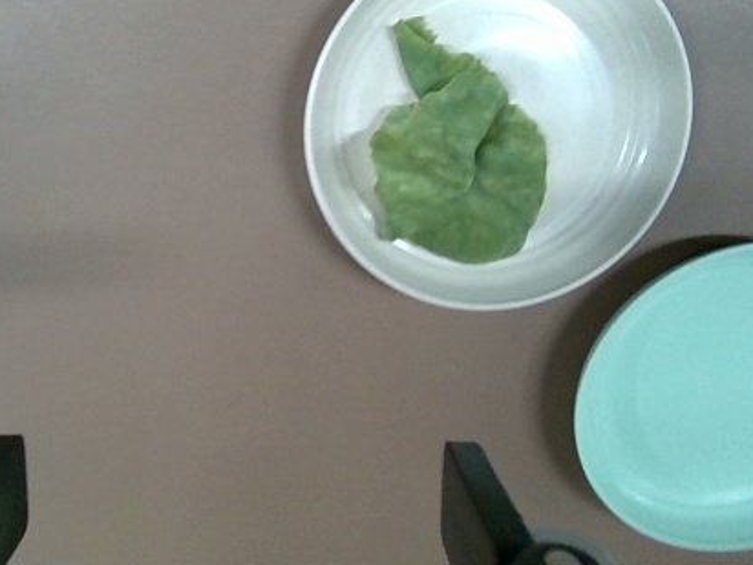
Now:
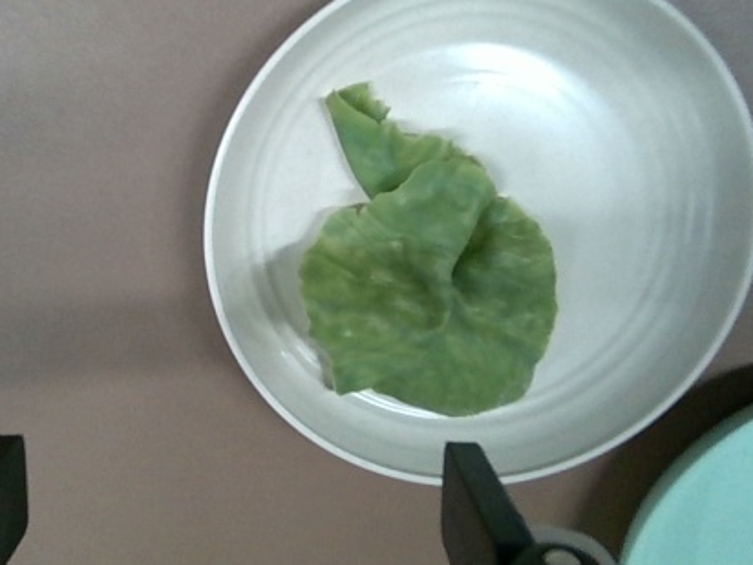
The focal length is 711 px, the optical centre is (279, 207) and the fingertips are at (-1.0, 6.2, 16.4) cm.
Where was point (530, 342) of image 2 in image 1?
[526, 211]
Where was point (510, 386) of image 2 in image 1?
[511, 240]
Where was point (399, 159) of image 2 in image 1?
[442, 71]
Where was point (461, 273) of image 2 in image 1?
[481, 154]
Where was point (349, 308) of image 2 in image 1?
[405, 169]
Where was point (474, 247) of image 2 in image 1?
[491, 137]
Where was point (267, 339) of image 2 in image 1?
[339, 198]
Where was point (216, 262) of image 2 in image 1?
[312, 136]
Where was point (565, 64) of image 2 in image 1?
[563, 11]
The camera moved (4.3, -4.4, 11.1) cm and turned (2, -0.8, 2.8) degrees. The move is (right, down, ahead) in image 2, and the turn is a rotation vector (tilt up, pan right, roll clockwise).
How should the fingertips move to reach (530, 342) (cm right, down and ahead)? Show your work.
In image 1: (526, 211)
Lens distortion: small
Corrected for the turn = (526, 211) rotated by (-2, 0.8, -2.8) degrees = (538, 224)
Parallax in y = 224 - 342 = -118 px
Pixels from centre = 224 - 207 = 17 px
Depth = (focal length * move down - pixels from centre * move ahead) / parallax = (711 * (-4.4) - 17 * 11.1) / (-118) = (-3128.4 - 188.7) / (-118) = -3317.1 / (-118) = 28.1 cm
Right of the camera = (x - centre x) * depth / focal length = (530 - 279) * 28.1 / 711 = 9.9 cm
Down from the camera = (y - centre y) * depth / focal length = (342 - 207) * 28.1 / 711 = 5.3 cm
Offset = (right, down, depth) - fingertips = (9.9, 5.3, 28.1) - (-1.0, 6.2, 16.4) = (10.9, -0.9, 11.7) cm
Is that point where the fingertips would close? no
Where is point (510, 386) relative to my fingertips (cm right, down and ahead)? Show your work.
In image 1: (511, 240)
Lens distortion: small
Corrected for the turn = (511, 240) rotated by (-2, 0.8, -2.8) degrees = (524, 253)
Parallax in y = 253 - 386 = -133 px
Pixels from centre = 253 - 207 = 46 px
Depth = (focal length * move down - pixels from centre * move ahead) / parallax = (711 * (-4.4) - 46 * 11.1) / (-133) = (-3128.4 - 510.6) / (-133) = -3639 / (-133) = 27.4 cm
Right of the camera = (x - centre x) * depth / focal length = (510 - 279) * 27.4 / 711 = 8.9 cm
Down from the camera = (y - centre y) * depth / focal length = (386 - 207) * 27.4 / 711 = 6.9 cm
Offset = (right, down, depth) - fingertips = (8.9, 6.9, 27.4) - (-1.0, 6.2, 16.4) = (9.9, 0.7, 11.0) cm
Is that point where the fingertips would close? no
